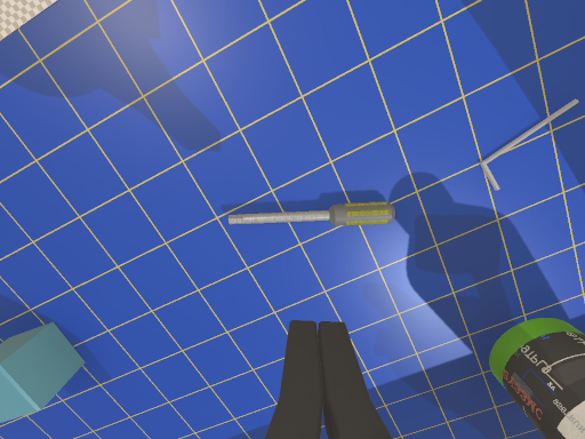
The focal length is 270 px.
For alignment with the hex key seen at (519, 140), how should the TCP move sideways and vertically in the tool frame?

Right 125 mm / up 62 mm

How far forward, along the gripper's axis, is the point at (27, 177) from the tips of the jaws?

94 mm

Calculate the end-effector-frame translation, excluding approach, that aligns the gripper with the block seen at (34, 369).

Left 188 mm / down 90 mm

